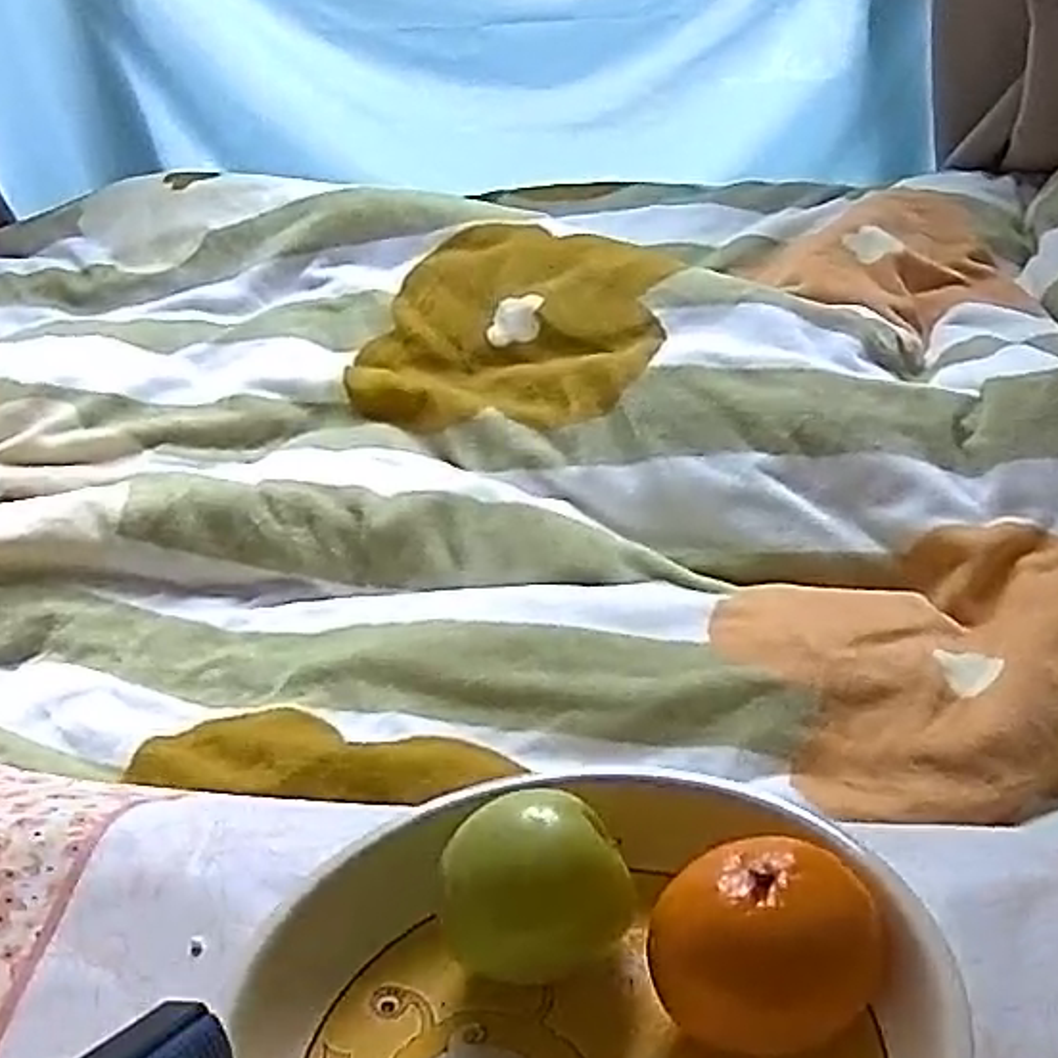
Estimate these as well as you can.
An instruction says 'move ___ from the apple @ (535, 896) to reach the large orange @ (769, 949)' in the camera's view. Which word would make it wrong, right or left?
left
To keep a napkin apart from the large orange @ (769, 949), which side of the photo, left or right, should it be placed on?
left
